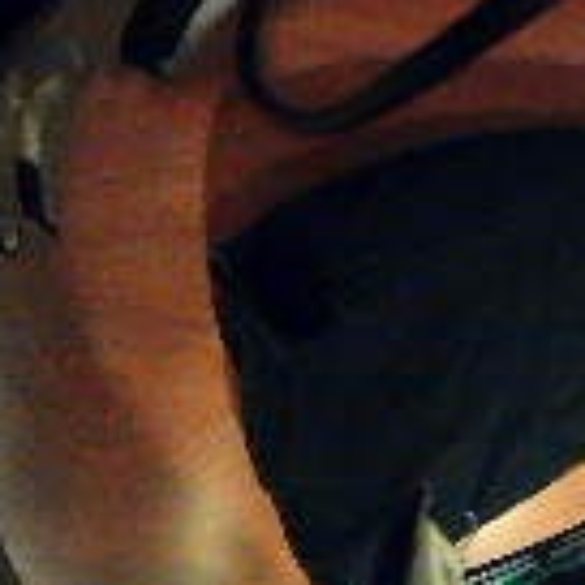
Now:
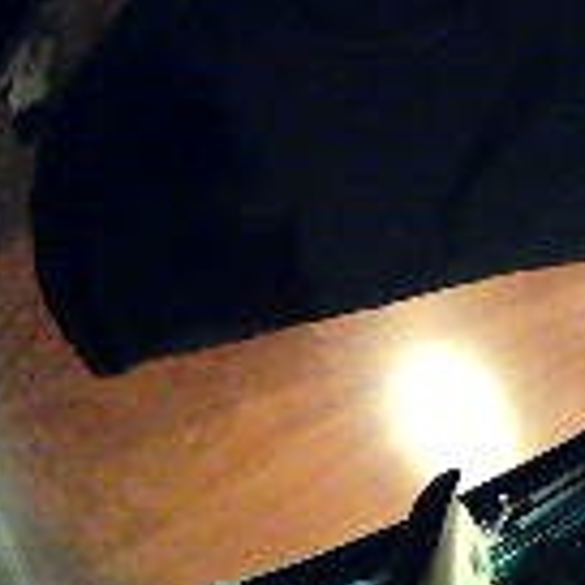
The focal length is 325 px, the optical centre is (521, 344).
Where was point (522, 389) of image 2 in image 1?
out of view
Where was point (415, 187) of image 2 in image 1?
out of view
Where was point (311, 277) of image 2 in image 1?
[561, 459]
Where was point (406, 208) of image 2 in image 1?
out of view
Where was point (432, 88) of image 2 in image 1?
out of view
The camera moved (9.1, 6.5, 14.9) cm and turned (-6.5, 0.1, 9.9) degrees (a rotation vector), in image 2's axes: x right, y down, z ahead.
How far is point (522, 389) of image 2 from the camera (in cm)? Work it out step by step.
In image 1: out of view, so can't triangulate
Estimated depth ≈ 15.1 cm
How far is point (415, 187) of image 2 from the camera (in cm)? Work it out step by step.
In image 1: out of view, so can't triangulate
Estimated depth ≈ 7.8 cm
